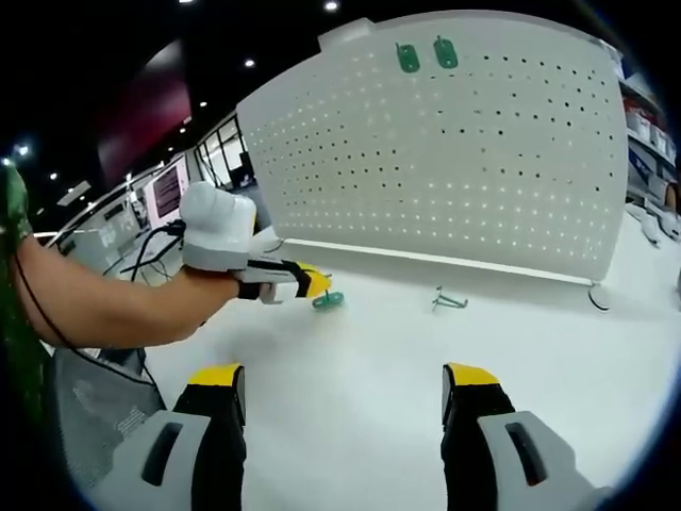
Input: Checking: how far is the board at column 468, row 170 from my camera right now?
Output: 9.7 inches
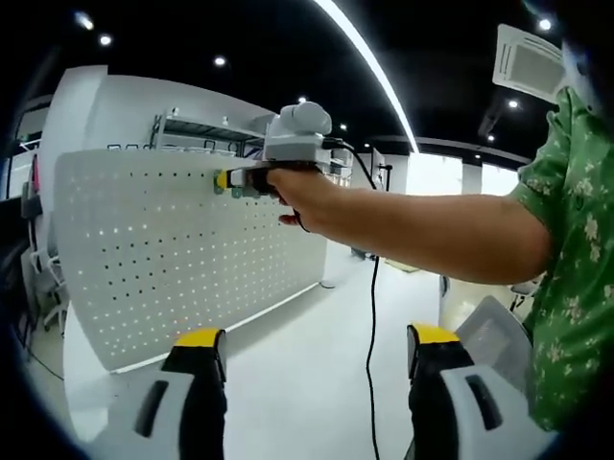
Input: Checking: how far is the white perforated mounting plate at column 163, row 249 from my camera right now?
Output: 10.2 inches
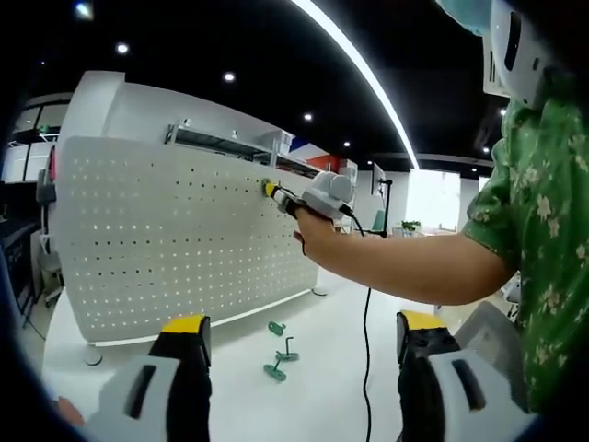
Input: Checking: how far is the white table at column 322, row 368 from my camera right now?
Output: 11.4 inches
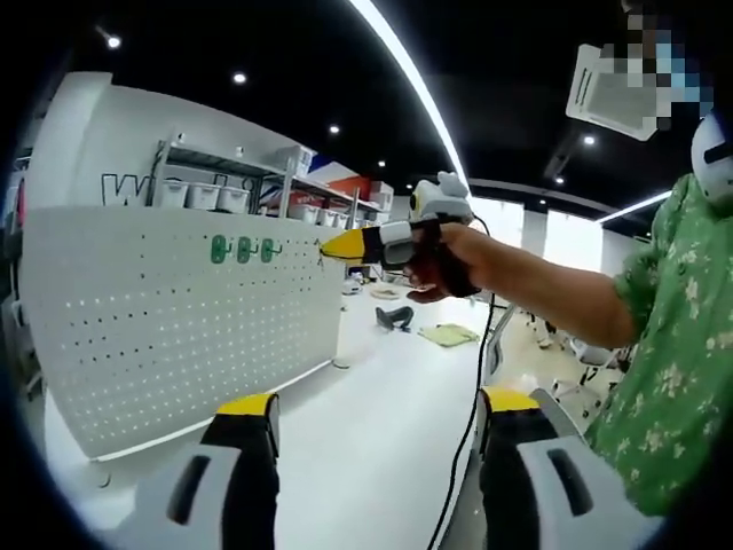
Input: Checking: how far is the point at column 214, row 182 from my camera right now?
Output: 87.0 inches
